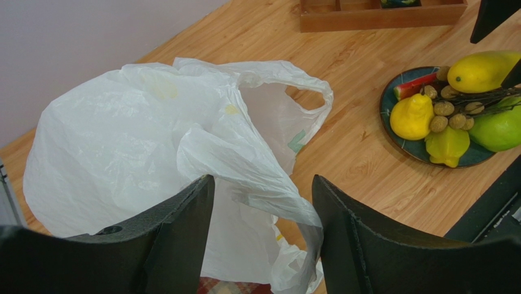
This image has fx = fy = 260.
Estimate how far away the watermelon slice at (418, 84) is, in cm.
44.5
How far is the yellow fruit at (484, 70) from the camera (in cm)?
37.7
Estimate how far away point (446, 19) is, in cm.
57.4
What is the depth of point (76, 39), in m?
0.522
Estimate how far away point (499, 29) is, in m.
0.568
